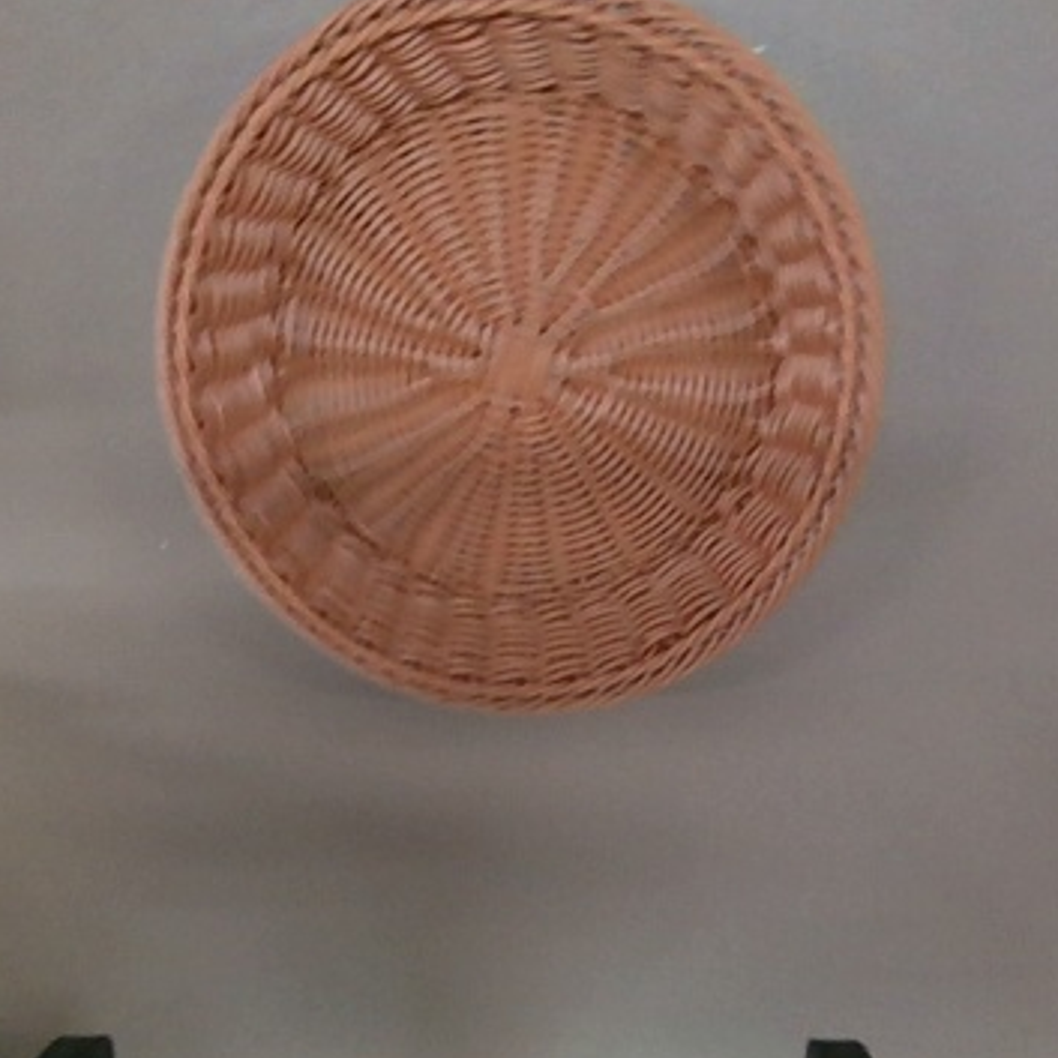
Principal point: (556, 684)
### Estimate the offset from the camera to the basket weave in inches, expressed along x right, y down, z forward.
-0.5, -6.3, 19.6

